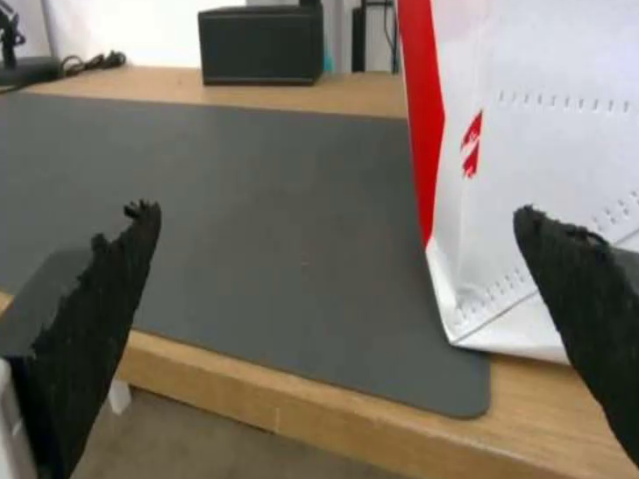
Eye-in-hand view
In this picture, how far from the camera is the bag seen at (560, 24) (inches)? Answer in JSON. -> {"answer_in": 7.0}
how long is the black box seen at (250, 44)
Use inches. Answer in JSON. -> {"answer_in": 8.4}
